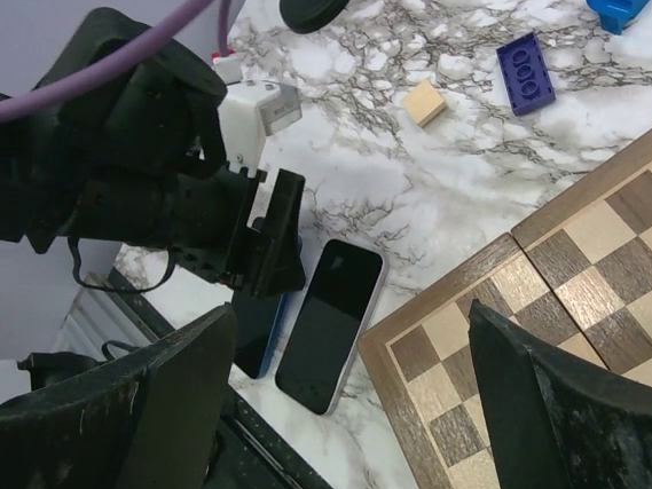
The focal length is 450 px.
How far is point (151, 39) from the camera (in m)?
0.201
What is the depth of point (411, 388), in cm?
31.8
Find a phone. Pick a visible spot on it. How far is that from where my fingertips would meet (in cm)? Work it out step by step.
Where the fingertips would meet: pixel (351, 317), depth ≈ 14.9 cm
Phone: pixel (342, 292), depth ≈ 39.1 cm
Forward = object depth − fingertip depth = 39.1 − 14.9 = 24.2 cm
Right of the fingertips ≈ -1.8 cm
Down from the fingertips ≈ 1.0 cm
Straight-line distance = √(forward² + right² + down²) = √(24.2² + (-1.8)² + 1.0²) = 24.3 cm
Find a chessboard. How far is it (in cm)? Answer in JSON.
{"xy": [617, 273], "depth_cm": 26.7}
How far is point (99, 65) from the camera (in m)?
0.195
